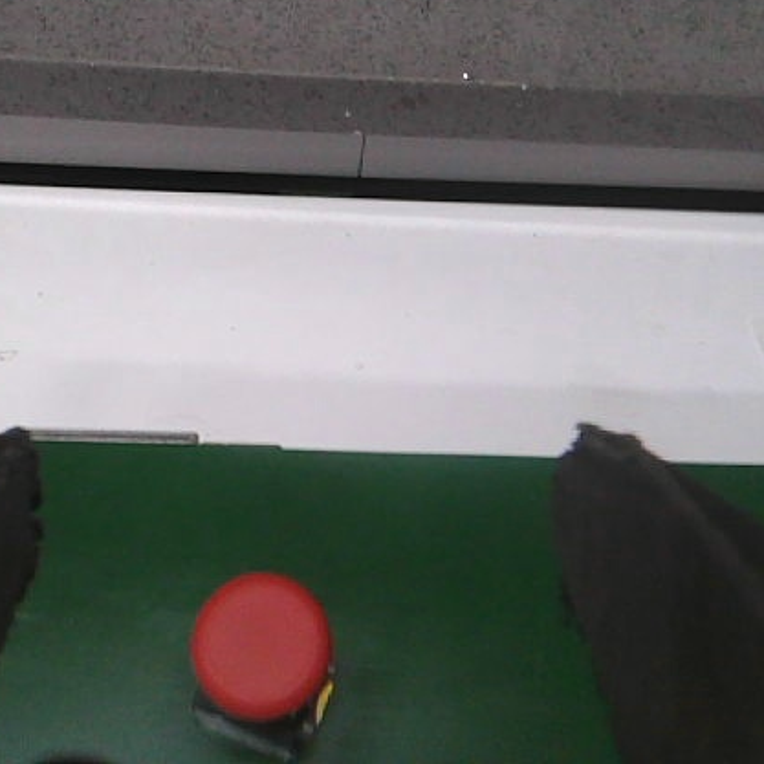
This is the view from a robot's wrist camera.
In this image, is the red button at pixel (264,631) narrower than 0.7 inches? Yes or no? No
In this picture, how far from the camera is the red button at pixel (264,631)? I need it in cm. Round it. ~25 centimeters
